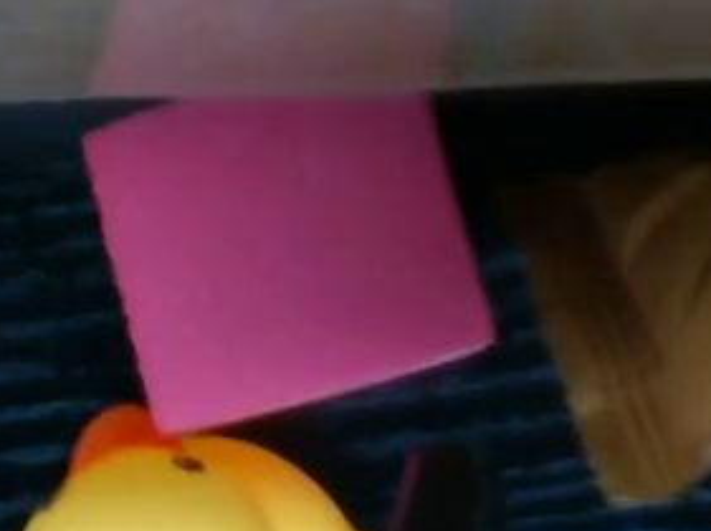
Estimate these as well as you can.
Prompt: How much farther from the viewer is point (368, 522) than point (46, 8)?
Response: Depth difference is 6 cm.

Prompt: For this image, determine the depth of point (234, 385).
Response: The camera is 16 cm from point (234, 385).

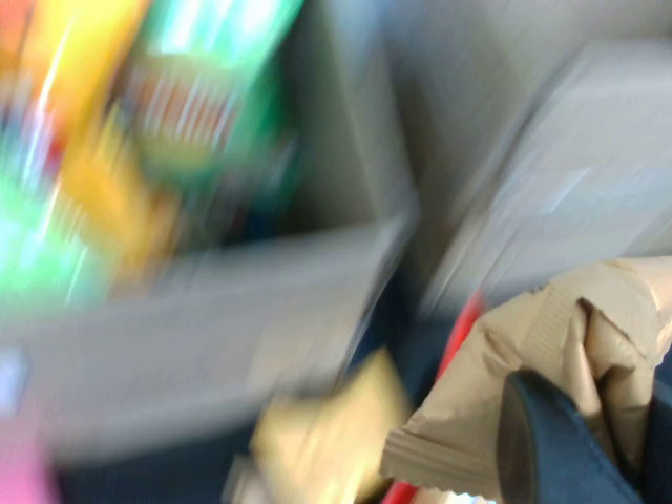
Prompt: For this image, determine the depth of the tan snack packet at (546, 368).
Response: The camera is 10 cm from the tan snack packet at (546, 368).

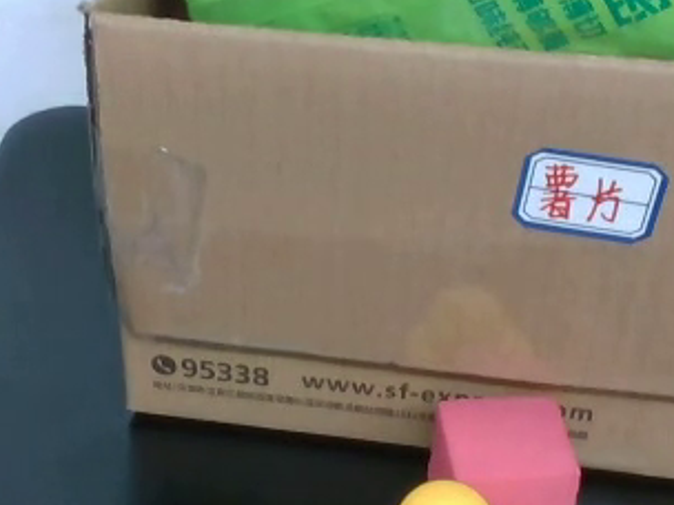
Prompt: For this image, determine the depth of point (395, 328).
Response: The camera is 40 cm from point (395, 328).

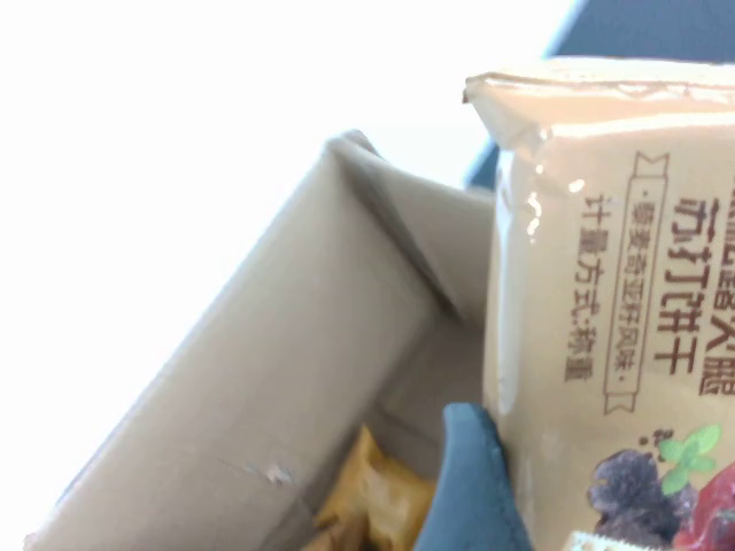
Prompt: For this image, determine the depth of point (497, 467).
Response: The camera is 9 cm from point (497, 467).

